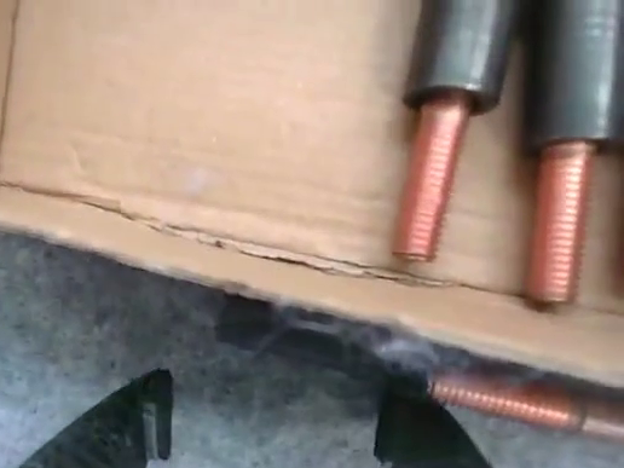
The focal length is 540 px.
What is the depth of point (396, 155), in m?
0.125
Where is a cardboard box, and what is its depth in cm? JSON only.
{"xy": [217, 144], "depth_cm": 13.3}
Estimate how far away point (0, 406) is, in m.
0.145
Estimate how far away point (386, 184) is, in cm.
12.5
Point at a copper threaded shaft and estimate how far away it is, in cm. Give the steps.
Position in the image: (445, 115)
Endpoints: (409, 258), (450, 92)
Apparent span = sqrt((450 - 409)**2 + (258 - 92)**2) = 171 px
Physical span ~ 3.5 cm
Distance = focal length * physical span / apparent span = 540 * 3.5 / 171 = 11.1 cm
